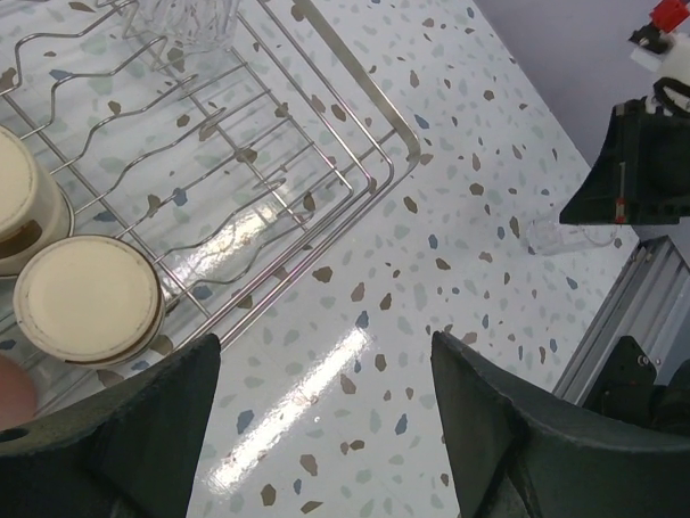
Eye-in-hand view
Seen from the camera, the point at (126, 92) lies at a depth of 14.4 inches.
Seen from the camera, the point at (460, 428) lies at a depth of 4.4 inches.
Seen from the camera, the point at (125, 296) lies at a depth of 9.0 inches.
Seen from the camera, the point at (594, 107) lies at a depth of 23.9 inches.
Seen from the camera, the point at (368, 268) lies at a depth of 16.9 inches.
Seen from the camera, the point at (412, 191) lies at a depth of 18.6 inches.
